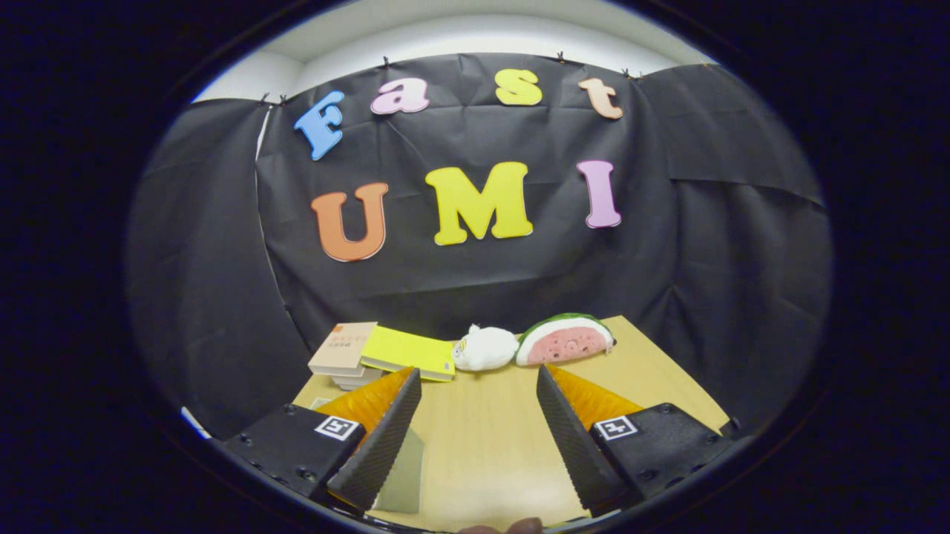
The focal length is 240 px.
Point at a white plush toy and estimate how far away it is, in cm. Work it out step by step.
Pixel: (486, 348)
Edges: (453, 346), (516, 352)
Size in the image = sqrt((516 - 453)**2 + (352 - 346)**2) = 63 px
Real size ~ 17.2 cm
Distance from the camera = focal length * real size / size in the image = 240 * 17.2 / 63 = 65.5 cm
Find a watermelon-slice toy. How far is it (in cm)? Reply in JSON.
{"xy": [565, 341], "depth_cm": 57.1}
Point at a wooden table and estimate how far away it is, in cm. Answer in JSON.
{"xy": [482, 445], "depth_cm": 34.8}
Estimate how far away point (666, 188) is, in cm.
74.5
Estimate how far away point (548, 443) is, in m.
0.331
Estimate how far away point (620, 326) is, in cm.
73.8
